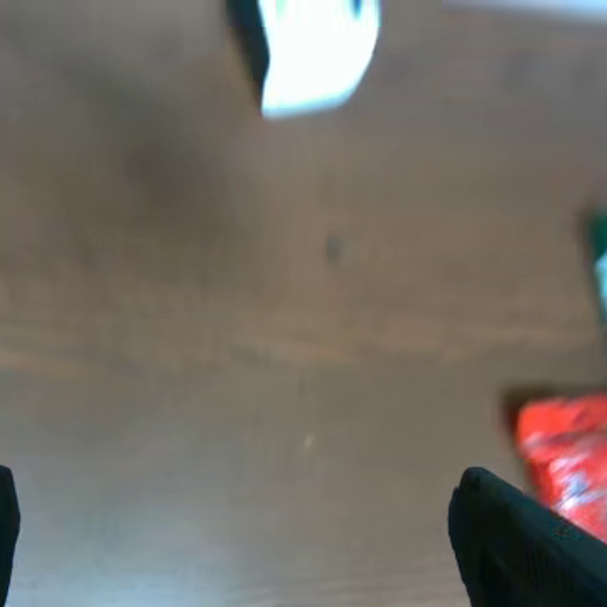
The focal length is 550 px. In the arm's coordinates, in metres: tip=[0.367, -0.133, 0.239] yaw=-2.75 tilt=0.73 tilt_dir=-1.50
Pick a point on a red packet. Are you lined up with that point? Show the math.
Red packet: pixel (587, 445)
Going straight down, the gripper lands at: (113, 450)
Error right in the picture ≈ 0.332 m
Error up in the picture ≈ 0.002 m
Picture right, in the arm's axes = (cos(yaw), sin(yaw)) = (cos(-2.75), sin(-2.75)) = (-0.924, -0.382)
Picture up, in the arm's axes = (-sin(yaw), cos(yaw)) = (0.382, -0.924)
Move = error right × picture right + error up × picture up = 0.332 × (-0.924, -0.382) + 0.002 × (0.382, -0.924) = (-0.306, -0.129) m
New position = tip + move = (0.367, -0.133) + (-0.306, -0.129) = (0.061, -0.262) m
Length of the move = √((-0.306)² + (-0.129)²) = 0.332 m
Lined up (within 0.02 m)? 0.332 ≥ 0.02, so no
